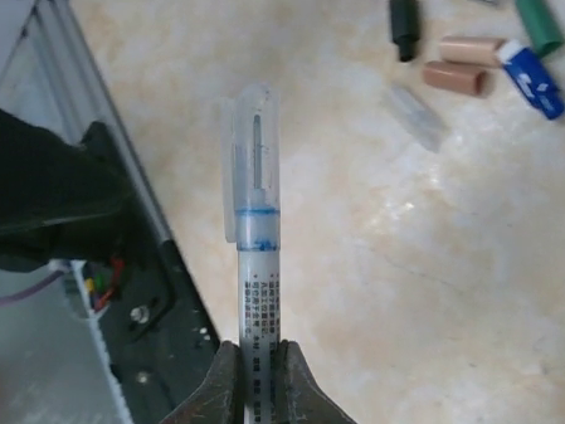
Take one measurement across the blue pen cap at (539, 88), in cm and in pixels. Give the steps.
Actual span ≈ 4.2 cm
Edges: (507, 43), (559, 116)
Span in pixels = √((559 - 507)² + (116 - 43)²) = 90 px
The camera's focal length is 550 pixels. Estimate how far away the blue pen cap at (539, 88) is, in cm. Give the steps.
Depth = focal length × actual span / span in pixels = 550 × 4.2 / 90 = 25.7 cm
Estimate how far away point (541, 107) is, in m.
0.238
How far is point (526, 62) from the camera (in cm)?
23.9
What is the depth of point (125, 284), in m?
0.445
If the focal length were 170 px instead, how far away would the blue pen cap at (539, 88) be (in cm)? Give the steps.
Depth = focal length × actual span / span in pixels = 170 × 4.2 / 90 = 7.9 cm
